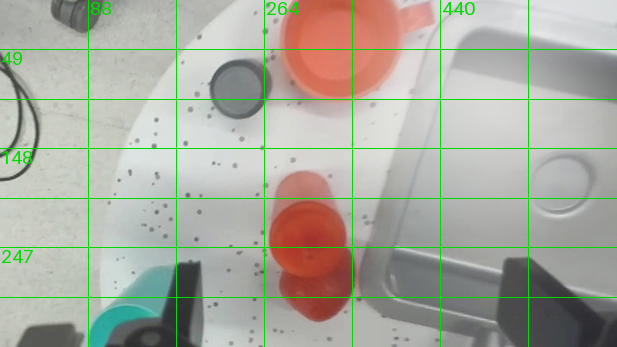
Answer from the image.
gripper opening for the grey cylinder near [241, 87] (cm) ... 2.9
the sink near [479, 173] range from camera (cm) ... 37.1
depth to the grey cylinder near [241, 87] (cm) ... 26.0
